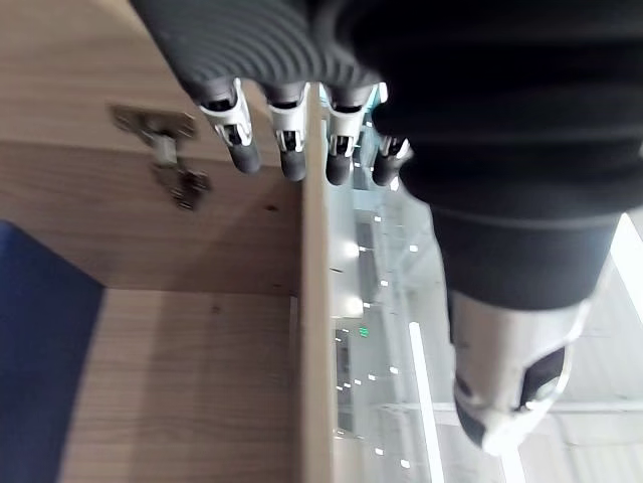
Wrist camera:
Input: What's the depth to pixel <215, 361>, in mm? No need to be exact. Leave out the unit.
Output: 409
Input: What distance is pixel <616, 125> from the camera at, in mm? No need to be exact. Leave out the unit.
Output: 45
Input: Say which is nearer to the lens: pixel <243, 74> or the metal hinge at <166, 151>.
Output: pixel <243, 74>
Input: For this image, determine the depth of pixel <465, 279>. Use mm. No need to be exact. Leave out the unit.
Output: 84
Input: What depth does the camera see pixel <301, 395> at, in mm? No need to be exact. Leave out the unit.
Output: 149
Input: in the picture how much farther away pixel <287, 384> is than pixel <533, 260>
Use mm. No need to be exact. Leave out the unit.
Output: 340
Input: Between pixel <287, 384> and the metal hinge at <166, 151>, how far is it, in mm? No need to be exact. Leave out the unit.
Output: 324
